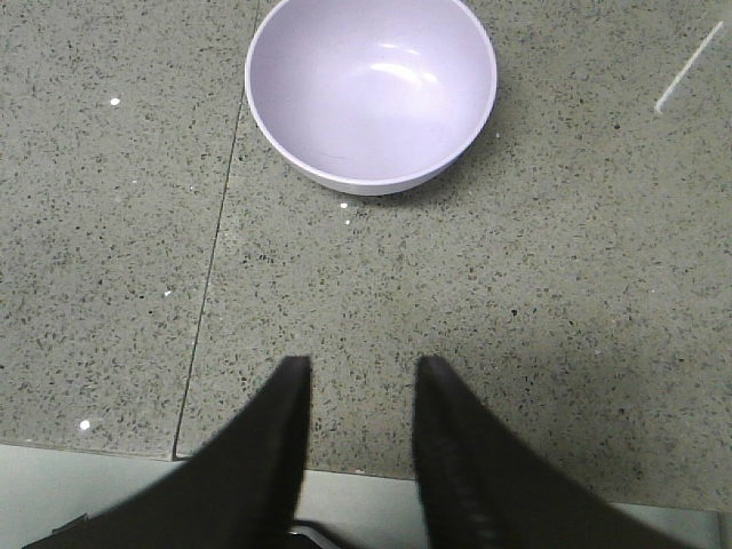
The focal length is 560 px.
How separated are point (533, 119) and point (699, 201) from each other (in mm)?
109

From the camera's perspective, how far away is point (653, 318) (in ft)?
1.04

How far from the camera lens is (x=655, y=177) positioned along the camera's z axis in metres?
0.35

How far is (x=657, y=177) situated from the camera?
1.136 feet

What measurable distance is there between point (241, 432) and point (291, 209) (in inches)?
10.31

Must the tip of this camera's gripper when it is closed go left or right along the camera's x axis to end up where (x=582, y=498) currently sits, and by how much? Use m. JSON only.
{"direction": "right", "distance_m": 0.026}

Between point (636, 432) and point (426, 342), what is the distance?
118mm

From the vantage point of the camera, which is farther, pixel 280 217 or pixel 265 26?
pixel 280 217

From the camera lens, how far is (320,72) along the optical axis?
0.35 metres

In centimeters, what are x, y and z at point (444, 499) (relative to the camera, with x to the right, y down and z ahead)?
(1.2, 3.8, 9.0)

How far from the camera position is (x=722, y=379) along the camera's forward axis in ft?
1.01

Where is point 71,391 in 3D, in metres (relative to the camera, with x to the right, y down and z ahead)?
(-0.158, 0.073, 0.308)

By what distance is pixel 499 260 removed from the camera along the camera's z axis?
0.33 meters

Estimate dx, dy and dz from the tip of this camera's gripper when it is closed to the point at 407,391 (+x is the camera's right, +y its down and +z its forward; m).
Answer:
(0.023, 0.043, 0.186)

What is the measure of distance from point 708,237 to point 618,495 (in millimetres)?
158

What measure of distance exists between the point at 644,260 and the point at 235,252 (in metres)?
0.24

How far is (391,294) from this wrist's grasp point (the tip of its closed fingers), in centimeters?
20.4

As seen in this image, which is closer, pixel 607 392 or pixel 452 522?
pixel 452 522

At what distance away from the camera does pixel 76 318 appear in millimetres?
321

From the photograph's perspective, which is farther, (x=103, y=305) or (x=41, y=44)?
(x=41, y=44)

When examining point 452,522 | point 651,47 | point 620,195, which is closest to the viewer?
point 452,522

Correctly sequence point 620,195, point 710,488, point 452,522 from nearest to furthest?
point 452,522 < point 710,488 < point 620,195

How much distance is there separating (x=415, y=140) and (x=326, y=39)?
0.265 ft

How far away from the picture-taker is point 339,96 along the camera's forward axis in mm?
350

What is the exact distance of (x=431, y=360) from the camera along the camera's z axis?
0.11m

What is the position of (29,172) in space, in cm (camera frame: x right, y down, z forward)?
(-20.6, -5.2, 35.0)

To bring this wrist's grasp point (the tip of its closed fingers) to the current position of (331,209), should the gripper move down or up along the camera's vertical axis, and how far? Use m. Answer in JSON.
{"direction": "up", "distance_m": 0.058}
